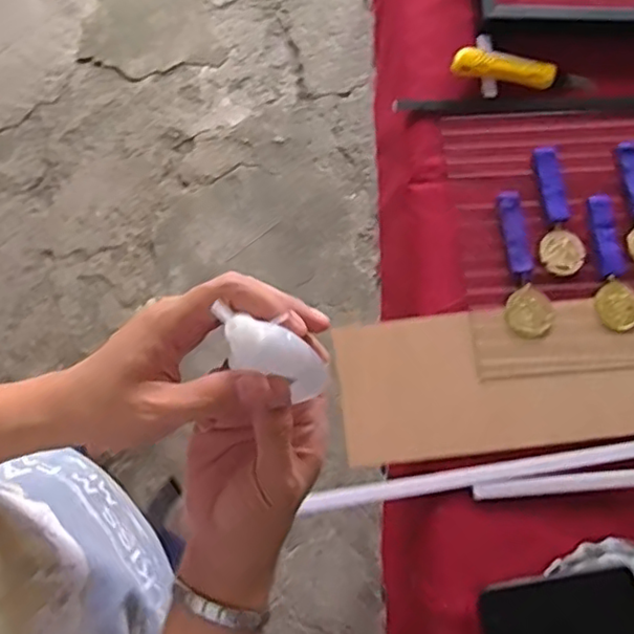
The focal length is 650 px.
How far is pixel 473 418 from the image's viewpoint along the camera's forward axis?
0.711 metres

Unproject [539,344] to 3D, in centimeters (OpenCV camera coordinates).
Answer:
(23.6, 2.5, 71.6)

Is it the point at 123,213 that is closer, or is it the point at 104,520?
the point at 104,520

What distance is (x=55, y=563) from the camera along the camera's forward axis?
41.5 centimetres

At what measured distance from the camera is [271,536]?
380mm

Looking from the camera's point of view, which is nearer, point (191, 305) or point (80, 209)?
point (191, 305)

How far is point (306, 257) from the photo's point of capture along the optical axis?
1454mm

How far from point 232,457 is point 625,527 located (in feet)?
1.605

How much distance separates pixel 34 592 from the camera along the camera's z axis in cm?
40.0

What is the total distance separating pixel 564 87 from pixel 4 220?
1.224 m

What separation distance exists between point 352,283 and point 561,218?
73.1 centimetres

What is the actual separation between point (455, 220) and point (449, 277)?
2.56 inches

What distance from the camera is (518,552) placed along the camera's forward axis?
0.700m

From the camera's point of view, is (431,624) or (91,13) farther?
(91,13)

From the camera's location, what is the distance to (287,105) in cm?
150.5

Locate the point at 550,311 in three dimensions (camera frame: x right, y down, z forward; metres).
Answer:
(0.253, -0.009, 0.724)

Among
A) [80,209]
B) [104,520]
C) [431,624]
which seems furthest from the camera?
[80,209]

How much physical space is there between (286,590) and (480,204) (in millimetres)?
947

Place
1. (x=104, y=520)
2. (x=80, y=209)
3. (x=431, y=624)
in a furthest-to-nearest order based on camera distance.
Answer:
(x=80, y=209)
(x=431, y=624)
(x=104, y=520)

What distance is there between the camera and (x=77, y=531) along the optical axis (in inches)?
17.97

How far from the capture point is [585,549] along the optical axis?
70.3 cm

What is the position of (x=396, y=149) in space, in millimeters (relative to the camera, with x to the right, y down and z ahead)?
(101, -213, 798)

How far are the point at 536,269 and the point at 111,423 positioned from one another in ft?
1.737
